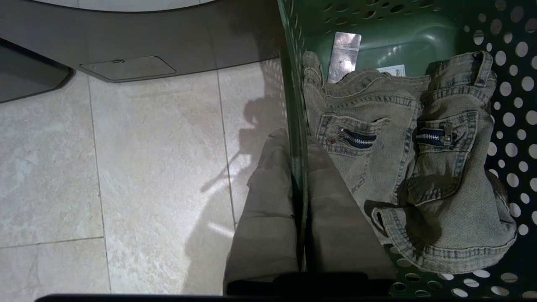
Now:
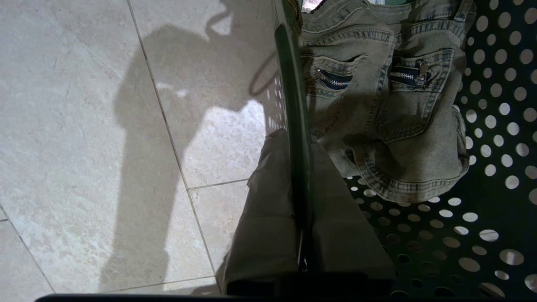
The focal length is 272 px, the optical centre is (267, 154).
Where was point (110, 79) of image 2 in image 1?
[200, 144]
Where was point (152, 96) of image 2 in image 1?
[223, 156]
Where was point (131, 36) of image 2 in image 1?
[218, 121]
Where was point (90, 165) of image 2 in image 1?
[172, 199]
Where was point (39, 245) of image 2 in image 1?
[117, 261]
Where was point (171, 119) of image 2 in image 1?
[232, 171]
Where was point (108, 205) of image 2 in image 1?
[175, 231]
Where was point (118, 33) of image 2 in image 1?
[210, 119]
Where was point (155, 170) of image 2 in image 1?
[214, 207]
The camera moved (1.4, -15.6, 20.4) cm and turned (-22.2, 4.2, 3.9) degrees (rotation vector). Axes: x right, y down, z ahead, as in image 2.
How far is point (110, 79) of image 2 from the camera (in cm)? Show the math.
In image 1: (200, 144)
Lens distortion: small
Without the rotation = (200, 144) rotated by (22.2, -4.2, -3.9) degrees = (166, 36)
Parallax in x = 166 - 110 = 56 px
Pixels from centre = 166 - 267 = -101 px
Depth = (focal length · move right - pixels from centre · move ahead) / parallax = (272 · 1.4 - (-101) · 20.4) / 56 = (380.8 - (-2060.4)) / 56 = 2441.2 / 56 = 43.6 cm
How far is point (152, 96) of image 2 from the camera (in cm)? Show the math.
In image 1: (223, 156)
Lens distortion: small
Without the rotation = (223, 156) rotated by (22.2, -4.2, -3.9) degrees = (194, 49)
Parallax in y = 49 - 96 = -47 px
Pixels from centre = 49 - 154 = -105 px
Depth = (focal length · move down - pixels from centre · move ahead) / parallax = (272 · (-15.6) - (-105) · 20.4) / (-47) = (-4243.2 - (-2142)) / (-47) = -2101.2 / (-47) = 44.7 cm
